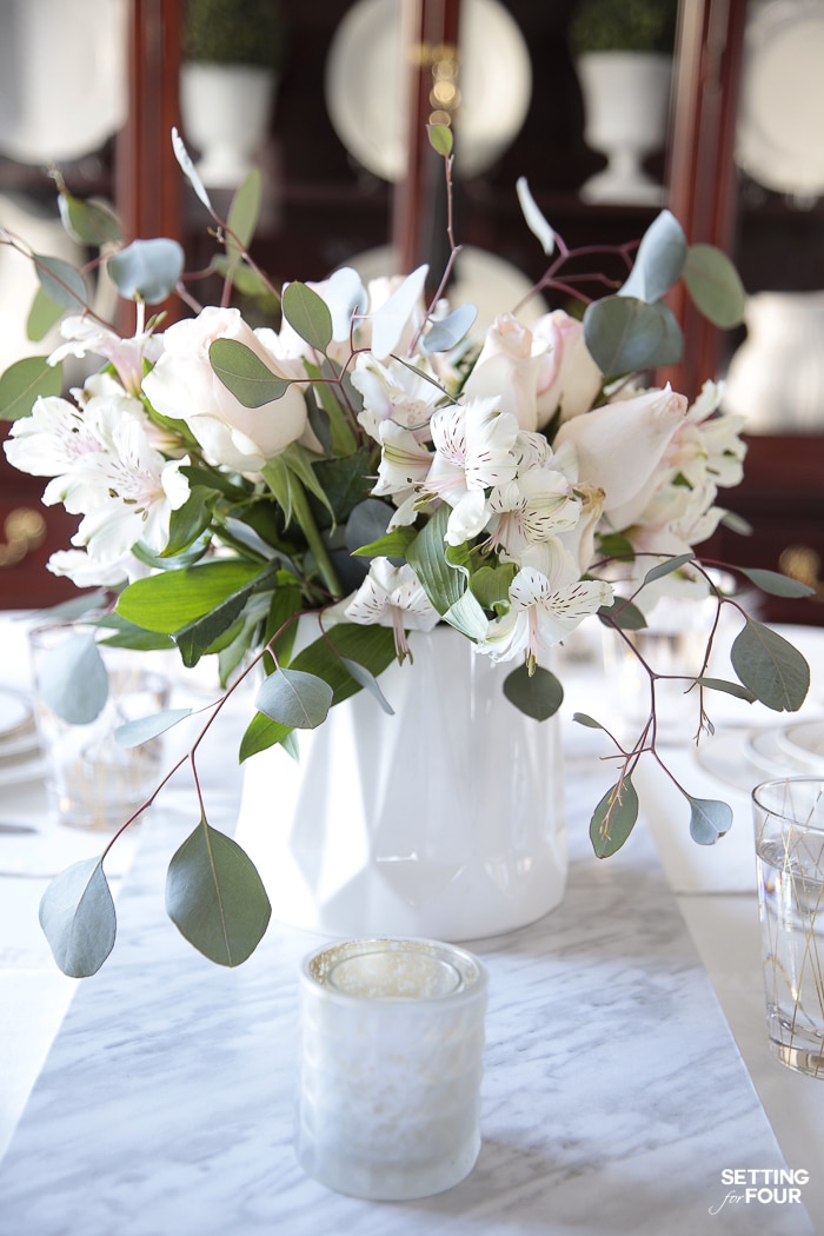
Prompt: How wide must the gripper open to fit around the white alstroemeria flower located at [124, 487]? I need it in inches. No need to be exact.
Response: 3 in

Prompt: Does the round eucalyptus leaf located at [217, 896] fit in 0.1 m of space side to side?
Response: Yep

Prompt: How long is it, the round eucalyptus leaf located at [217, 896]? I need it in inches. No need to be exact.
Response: 2 in

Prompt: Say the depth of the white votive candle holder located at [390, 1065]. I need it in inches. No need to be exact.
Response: 29 in

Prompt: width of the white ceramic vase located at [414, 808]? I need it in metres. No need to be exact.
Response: 0.16 m

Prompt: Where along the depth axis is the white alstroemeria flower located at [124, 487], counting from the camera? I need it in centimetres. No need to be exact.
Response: 89 cm

